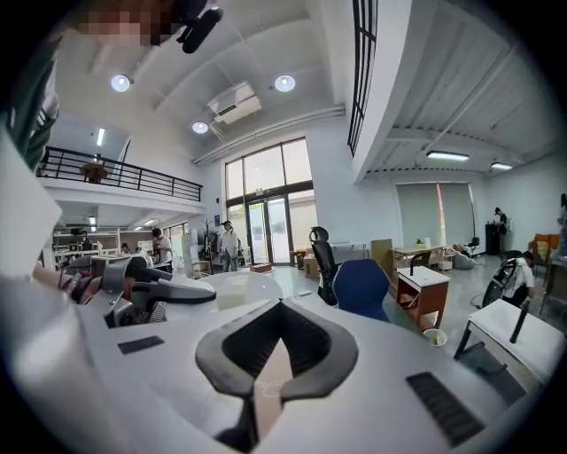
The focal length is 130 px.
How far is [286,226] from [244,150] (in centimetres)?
328.7

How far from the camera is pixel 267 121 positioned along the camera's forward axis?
152.76 inches

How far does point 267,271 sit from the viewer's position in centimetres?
159.2

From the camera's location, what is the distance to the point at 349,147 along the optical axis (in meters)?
3.337

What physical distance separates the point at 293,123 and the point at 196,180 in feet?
14.645

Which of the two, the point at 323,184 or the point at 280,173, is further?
the point at 280,173

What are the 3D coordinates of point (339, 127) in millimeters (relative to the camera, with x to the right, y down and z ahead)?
(1770, -3303, 3391)

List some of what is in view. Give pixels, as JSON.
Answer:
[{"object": "plate", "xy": [237, 285]}]

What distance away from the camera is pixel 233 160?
4.950 meters

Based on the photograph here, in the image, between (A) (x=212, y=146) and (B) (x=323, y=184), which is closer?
(B) (x=323, y=184)

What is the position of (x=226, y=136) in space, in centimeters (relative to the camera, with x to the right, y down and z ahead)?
(-229.4, -384.4, 443.7)

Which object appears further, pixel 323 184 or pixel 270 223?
pixel 270 223

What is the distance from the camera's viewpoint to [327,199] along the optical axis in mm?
3645

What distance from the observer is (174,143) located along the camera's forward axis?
146.47 inches

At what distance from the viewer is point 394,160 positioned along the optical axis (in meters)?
2.392

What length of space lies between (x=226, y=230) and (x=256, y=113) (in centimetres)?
453.9

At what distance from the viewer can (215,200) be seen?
4.852 m

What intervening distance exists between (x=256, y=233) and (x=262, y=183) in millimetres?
1844
